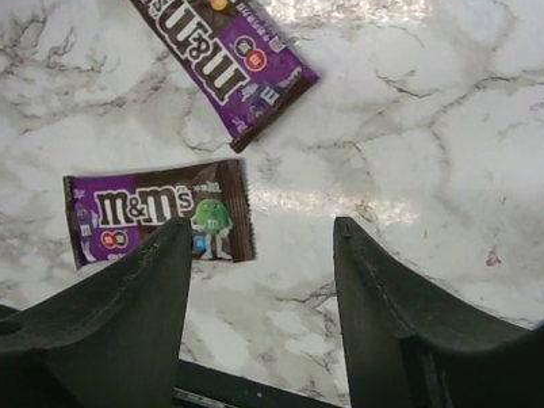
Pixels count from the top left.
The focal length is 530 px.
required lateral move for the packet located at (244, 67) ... left
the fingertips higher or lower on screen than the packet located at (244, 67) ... lower
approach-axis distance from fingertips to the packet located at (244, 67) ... 14 centimetres
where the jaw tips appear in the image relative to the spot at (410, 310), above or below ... above
